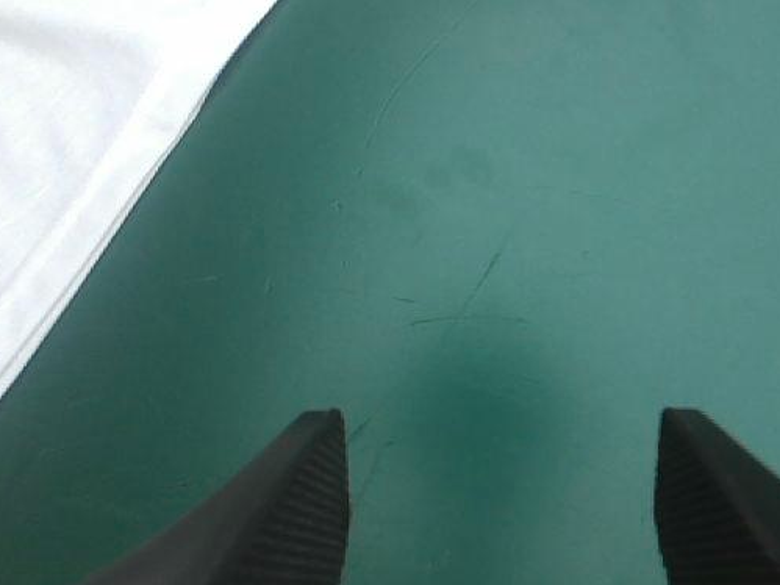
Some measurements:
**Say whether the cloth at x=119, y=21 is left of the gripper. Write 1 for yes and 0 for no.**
1

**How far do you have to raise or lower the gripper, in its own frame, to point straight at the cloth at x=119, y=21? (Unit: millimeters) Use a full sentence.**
The up/down offset of the cloth at x=119, y=21 from the tool axis, in the gripper's frame, is 52 mm up.

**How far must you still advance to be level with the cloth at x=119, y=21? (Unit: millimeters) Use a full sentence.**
Depth-wise, along the approach, the cloth at x=119, y=21 lies in front of the fingers by 237 mm.

